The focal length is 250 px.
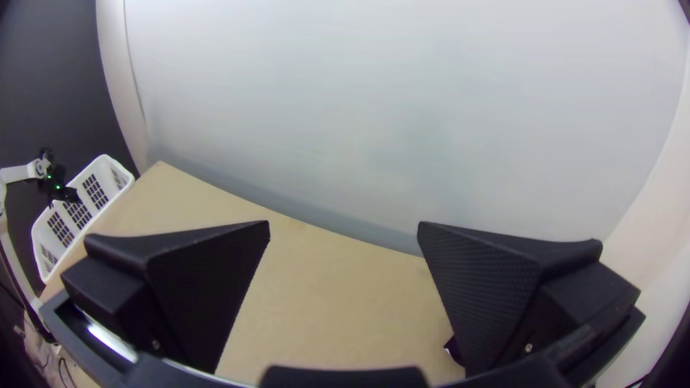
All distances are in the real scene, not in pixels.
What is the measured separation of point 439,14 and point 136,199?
0.90 m

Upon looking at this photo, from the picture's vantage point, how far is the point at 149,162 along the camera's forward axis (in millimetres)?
1092

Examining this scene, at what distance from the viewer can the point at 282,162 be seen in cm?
66.3

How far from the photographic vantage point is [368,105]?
0.48 meters

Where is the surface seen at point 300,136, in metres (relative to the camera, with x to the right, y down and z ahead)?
(-0.111, -0.068, 0.593)

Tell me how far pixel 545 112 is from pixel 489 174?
0.19 metres

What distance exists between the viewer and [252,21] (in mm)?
454

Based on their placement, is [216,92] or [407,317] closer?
[407,317]

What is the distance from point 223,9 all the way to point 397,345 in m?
0.80

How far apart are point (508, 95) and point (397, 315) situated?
0.46 metres

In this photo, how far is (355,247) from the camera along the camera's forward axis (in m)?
0.52

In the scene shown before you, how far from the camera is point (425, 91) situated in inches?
16.76

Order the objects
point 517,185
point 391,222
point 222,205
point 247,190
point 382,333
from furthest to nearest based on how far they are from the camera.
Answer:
point 247,190 > point 391,222 > point 222,205 > point 517,185 > point 382,333

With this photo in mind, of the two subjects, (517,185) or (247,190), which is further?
(247,190)

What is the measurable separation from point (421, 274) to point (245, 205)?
17.84 inches

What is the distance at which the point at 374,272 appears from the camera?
473 millimetres

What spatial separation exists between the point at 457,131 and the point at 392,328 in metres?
0.39

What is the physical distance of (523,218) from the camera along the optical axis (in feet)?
1.61

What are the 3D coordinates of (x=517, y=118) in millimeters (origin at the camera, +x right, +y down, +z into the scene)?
(326, -87, 381)

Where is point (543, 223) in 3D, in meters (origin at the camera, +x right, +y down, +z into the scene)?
(0.514, 0.152, 0.475)

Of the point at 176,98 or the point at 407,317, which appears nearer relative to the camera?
the point at 407,317

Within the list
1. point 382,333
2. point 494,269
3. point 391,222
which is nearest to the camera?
point 494,269

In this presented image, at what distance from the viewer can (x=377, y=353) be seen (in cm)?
33.5
